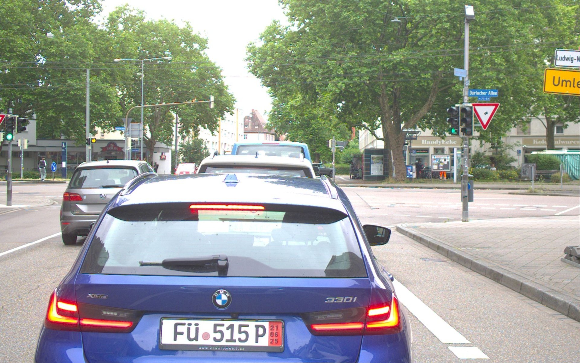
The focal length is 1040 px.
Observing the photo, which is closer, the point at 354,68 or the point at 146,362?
the point at 146,362

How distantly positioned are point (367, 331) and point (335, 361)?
0.19 metres

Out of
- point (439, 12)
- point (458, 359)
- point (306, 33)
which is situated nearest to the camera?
point (458, 359)

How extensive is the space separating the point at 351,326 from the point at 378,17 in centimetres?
6614

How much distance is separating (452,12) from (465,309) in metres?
57.7

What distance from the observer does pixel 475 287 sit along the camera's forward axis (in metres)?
13.3

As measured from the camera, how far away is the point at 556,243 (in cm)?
1858

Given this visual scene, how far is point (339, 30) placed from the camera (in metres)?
69.7

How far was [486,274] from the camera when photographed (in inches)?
593

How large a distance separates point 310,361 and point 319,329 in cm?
14

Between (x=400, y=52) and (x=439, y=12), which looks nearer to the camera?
(x=439, y=12)

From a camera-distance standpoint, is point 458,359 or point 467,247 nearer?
point 458,359

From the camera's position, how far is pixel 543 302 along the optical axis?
468 inches

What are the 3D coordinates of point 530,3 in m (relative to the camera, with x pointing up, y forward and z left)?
(11.63, 69.70, -16.31)

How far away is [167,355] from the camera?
432 centimetres

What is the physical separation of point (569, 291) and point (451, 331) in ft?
9.21

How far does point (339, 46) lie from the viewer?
69.0 meters

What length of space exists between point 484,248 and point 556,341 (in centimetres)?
884

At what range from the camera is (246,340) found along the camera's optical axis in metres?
4.39

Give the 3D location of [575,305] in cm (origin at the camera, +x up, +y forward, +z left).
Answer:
(-132, 1078, -299)

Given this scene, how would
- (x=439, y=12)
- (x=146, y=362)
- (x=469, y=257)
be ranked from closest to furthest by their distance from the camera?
(x=146, y=362) → (x=469, y=257) → (x=439, y=12)

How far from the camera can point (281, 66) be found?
2822 inches

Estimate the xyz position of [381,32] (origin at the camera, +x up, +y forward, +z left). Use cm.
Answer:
(963, 6927, -623)
